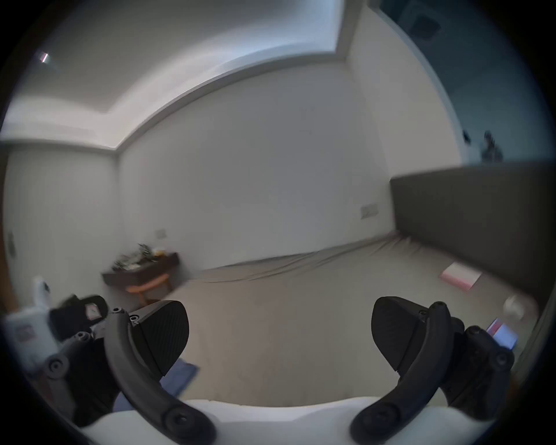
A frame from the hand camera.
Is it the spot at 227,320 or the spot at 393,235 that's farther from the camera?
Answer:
the spot at 393,235
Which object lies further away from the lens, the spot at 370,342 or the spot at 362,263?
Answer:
the spot at 362,263
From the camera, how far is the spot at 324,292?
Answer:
around 804 mm
